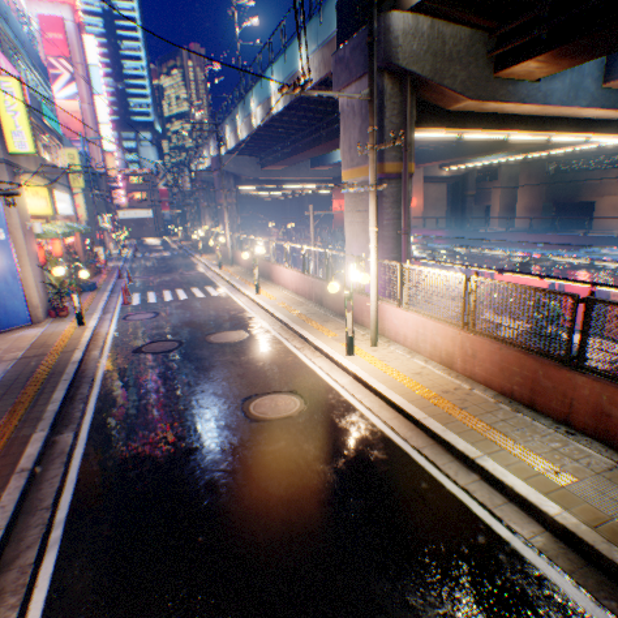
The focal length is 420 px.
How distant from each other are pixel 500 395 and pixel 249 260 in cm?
2175

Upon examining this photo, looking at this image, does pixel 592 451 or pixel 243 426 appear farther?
pixel 243 426

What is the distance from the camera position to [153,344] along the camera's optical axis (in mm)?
13503

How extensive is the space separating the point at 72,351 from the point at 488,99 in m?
15.9

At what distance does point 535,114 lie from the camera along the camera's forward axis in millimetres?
17010

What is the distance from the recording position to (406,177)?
14600 mm

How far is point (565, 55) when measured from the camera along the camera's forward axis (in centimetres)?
1295

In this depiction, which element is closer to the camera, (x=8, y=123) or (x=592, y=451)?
(x=592, y=451)

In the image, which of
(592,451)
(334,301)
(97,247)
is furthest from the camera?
(97,247)

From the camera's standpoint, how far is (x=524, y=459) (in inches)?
232

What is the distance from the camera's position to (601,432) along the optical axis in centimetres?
609

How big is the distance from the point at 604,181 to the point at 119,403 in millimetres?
57289

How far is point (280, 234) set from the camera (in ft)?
168

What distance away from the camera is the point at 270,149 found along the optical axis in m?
39.8

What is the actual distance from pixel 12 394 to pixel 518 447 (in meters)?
10.5

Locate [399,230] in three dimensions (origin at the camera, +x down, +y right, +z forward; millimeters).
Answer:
(-2815, 3316, 15313)

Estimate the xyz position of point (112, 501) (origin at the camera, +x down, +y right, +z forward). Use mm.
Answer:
(2787, -2822, 5935)

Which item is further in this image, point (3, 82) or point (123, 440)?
point (3, 82)

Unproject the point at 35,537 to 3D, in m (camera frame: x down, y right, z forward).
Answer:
(2.95, -3.50, 5.30)

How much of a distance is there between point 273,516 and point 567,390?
5080 mm

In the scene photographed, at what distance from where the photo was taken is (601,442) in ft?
20.0

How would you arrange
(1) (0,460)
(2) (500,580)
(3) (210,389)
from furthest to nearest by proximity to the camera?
(3) (210,389) > (1) (0,460) > (2) (500,580)

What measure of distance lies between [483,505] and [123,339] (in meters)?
12.5
